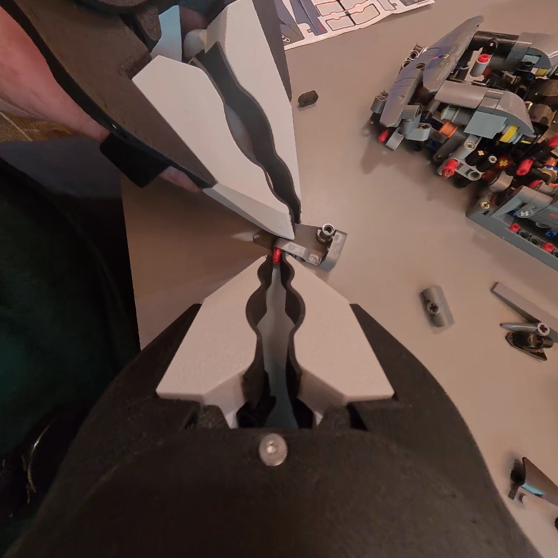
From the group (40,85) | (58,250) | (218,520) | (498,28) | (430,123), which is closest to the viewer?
(218,520)

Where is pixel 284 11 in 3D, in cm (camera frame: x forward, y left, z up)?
(21.1, -0.5, 22.9)

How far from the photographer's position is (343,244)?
0.152 metres

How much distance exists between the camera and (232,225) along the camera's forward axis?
0.161 m

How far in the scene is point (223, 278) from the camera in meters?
0.152

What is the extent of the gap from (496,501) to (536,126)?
0.198m

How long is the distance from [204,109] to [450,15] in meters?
0.283

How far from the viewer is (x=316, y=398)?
0.070 metres

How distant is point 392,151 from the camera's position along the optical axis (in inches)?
7.22

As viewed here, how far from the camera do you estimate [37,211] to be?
12.8 cm

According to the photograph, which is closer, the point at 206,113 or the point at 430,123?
the point at 206,113

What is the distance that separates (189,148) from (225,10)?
0.175 feet

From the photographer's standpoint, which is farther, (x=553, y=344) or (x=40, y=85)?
(x=553, y=344)

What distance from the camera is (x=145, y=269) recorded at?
15.0 centimetres

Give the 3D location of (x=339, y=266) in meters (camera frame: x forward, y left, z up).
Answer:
(0.159, -0.040, 0.008)

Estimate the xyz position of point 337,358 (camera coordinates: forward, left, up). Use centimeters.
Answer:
(7.3, -1.7, -2.4)

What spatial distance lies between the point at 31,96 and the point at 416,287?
0.209m

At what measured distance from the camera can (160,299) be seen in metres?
0.146

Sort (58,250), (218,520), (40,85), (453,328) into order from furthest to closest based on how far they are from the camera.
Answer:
1. (453,328)
2. (58,250)
3. (40,85)
4. (218,520)

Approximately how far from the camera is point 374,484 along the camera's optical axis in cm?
4.5

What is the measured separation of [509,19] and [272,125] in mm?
291

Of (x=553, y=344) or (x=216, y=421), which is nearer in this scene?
(x=216, y=421)

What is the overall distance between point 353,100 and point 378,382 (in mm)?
213
